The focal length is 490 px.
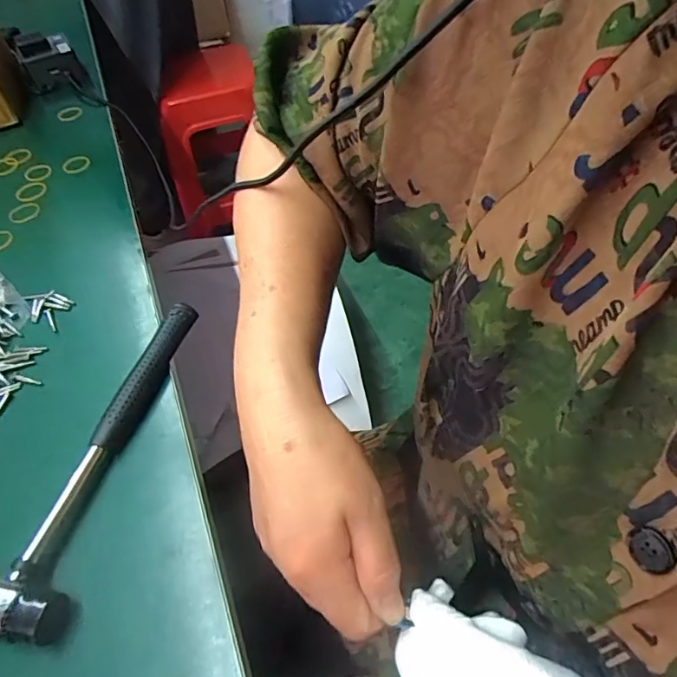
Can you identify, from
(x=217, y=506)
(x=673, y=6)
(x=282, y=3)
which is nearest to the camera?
(x=673, y=6)

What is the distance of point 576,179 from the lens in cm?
17.1

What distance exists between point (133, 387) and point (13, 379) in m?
0.114

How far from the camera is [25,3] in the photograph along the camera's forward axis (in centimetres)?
110.9

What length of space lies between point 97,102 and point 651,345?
2.444 feet

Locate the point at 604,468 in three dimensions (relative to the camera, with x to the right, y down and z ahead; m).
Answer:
(0.106, 0.051, 0.196)

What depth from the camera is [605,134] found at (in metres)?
0.160

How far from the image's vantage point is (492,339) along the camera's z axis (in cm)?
22.2

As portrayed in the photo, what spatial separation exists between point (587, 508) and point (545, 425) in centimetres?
3.7

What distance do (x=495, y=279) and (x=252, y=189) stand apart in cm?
17.5

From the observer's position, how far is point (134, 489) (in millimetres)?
337

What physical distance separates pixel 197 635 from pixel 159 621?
2.6cm

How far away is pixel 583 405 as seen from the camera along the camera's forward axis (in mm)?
185

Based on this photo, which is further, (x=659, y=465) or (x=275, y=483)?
(x=275, y=483)

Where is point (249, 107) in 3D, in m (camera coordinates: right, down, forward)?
(-0.244, -0.637, 1.324)

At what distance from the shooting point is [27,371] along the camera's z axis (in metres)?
0.404

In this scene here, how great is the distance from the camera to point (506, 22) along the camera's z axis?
186 millimetres

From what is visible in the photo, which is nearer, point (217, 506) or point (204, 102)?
point (217, 506)

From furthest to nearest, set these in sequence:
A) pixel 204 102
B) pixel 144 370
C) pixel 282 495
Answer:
pixel 204 102 → pixel 144 370 → pixel 282 495

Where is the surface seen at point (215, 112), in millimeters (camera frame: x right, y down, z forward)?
(-330, -609, 1297)

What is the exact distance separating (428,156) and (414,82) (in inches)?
1.41

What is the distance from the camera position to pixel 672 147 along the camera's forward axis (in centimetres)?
15.9

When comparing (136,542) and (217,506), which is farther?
(217,506)
